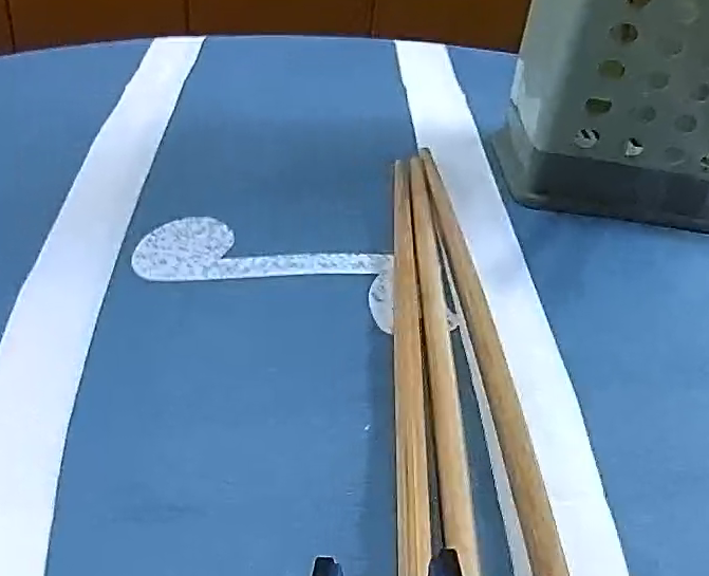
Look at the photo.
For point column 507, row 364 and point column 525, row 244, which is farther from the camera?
point column 525, row 244
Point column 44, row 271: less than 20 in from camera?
yep
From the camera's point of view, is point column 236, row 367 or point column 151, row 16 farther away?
point column 151, row 16
